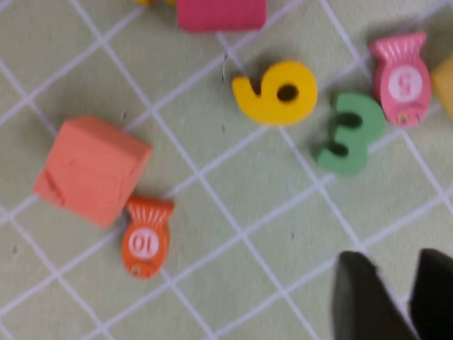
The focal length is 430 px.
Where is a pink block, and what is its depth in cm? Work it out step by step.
Pixel: (221, 14)
Edges: (178, 15), (265, 15)
Size in pixels = 265 − 178 = 87 px
Real size ≈ 3.5 cm
Depth = focal length × real size ÷ size in pixels = 430 × 3.5 ÷ 87 = 17.3 cm
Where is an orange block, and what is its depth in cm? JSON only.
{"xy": [93, 170], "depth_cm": 18.6}
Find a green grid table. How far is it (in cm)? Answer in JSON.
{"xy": [211, 282], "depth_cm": 23.4}
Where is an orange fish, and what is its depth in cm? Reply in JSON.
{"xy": [145, 237], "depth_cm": 21.7}
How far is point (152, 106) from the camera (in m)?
0.22
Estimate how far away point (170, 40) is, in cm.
21.0
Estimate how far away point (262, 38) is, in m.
0.21
